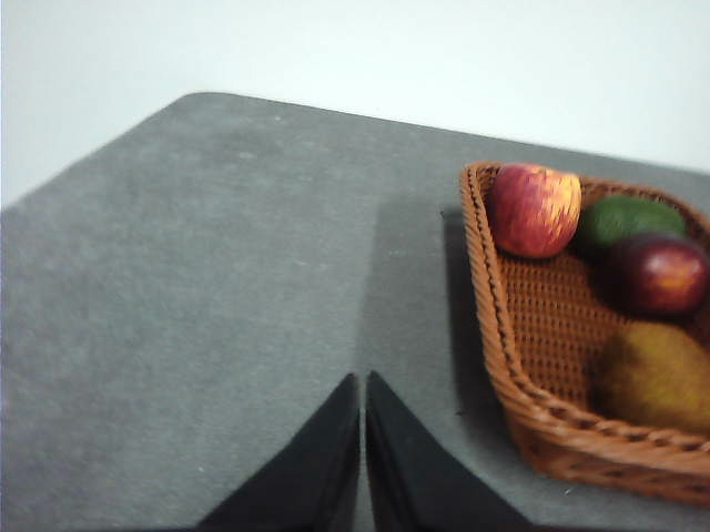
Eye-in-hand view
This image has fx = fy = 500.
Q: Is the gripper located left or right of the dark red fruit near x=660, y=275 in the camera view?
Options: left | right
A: left
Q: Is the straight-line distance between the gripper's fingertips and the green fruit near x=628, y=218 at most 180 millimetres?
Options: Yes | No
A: No
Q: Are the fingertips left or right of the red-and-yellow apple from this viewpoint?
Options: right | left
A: left
